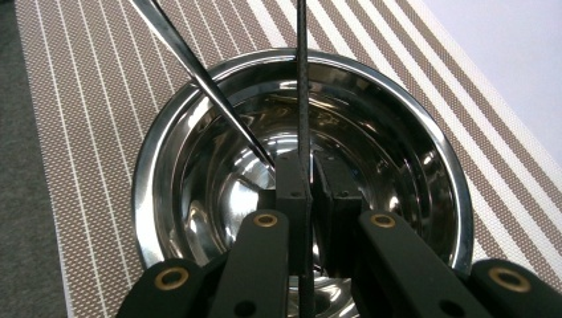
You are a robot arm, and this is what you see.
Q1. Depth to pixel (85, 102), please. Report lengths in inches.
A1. 6.7 inches.

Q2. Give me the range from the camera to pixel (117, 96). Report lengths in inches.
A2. 6.9 inches.

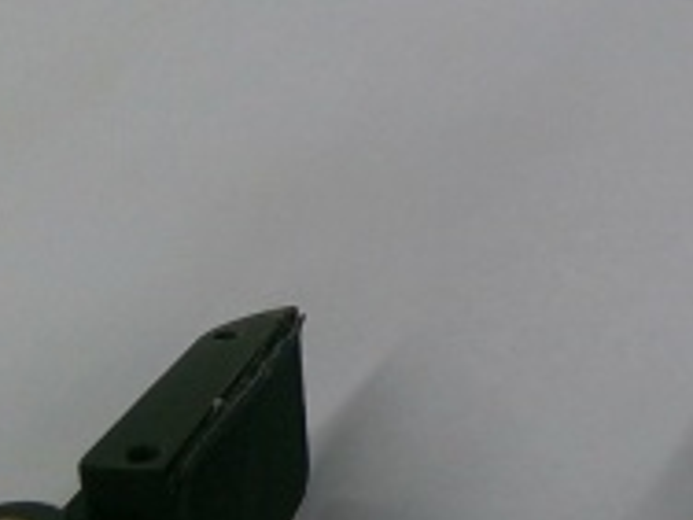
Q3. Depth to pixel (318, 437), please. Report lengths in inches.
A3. 4.3 inches.

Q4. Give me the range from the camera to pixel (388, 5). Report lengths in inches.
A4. 6.0 inches.

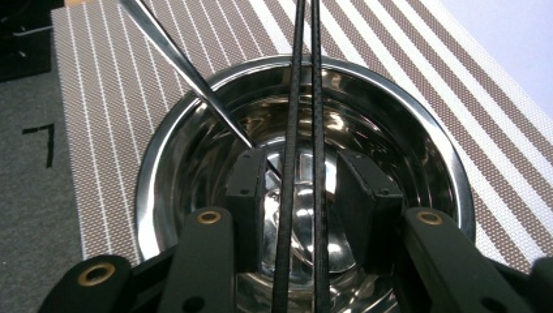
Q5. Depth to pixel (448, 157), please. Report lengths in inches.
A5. 4.8 inches.

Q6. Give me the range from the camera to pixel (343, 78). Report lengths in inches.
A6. 5.6 inches.

